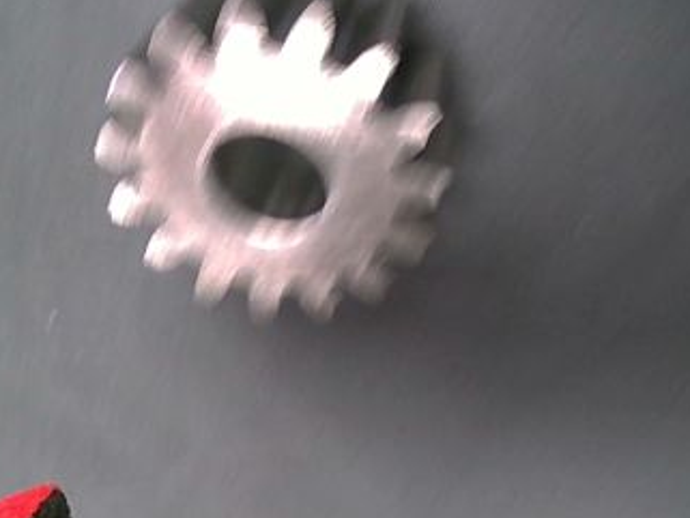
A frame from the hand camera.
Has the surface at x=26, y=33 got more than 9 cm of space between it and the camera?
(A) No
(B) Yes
(B) Yes
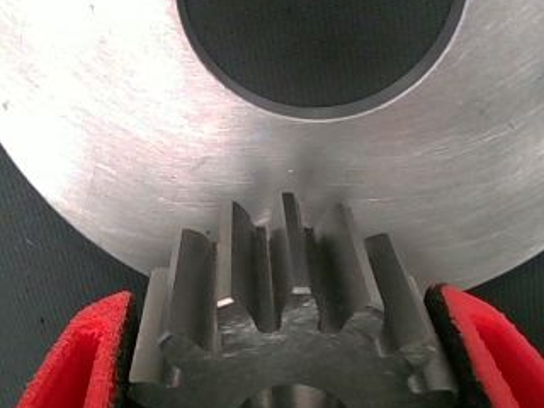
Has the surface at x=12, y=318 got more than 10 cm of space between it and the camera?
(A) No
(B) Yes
(B) Yes
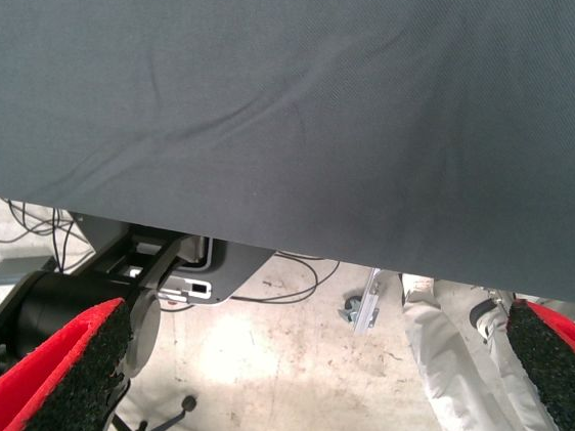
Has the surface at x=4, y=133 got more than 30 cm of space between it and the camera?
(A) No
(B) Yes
(A) No
